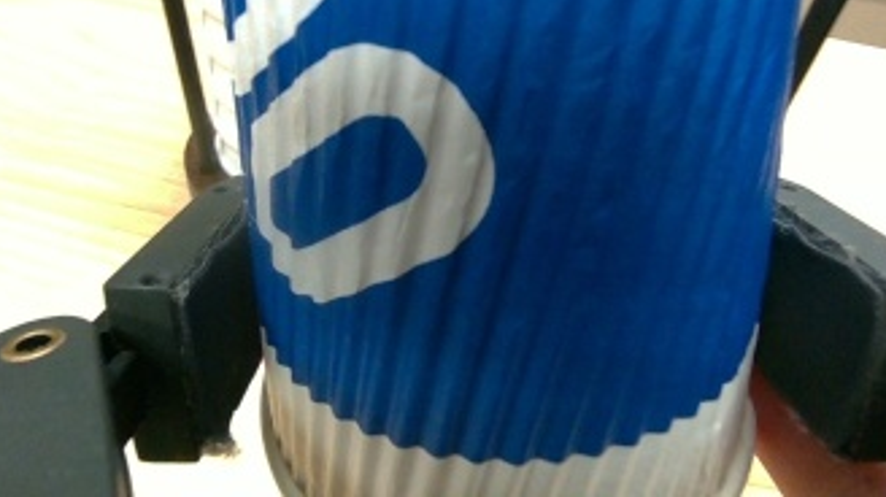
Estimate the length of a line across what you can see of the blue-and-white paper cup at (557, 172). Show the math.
Actual span ≈ 5.4 cm
Edge pixels: (247, 172), (773, 172)
Span in pixels = 773 − 247 = 526 px
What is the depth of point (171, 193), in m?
0.22
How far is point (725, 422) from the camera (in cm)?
6.8
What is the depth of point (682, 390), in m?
0.06
